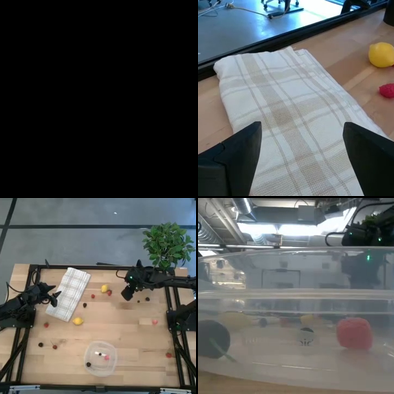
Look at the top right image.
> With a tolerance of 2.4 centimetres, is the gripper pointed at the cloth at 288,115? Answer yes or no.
No.
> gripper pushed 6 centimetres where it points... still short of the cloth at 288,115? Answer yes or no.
Yes.
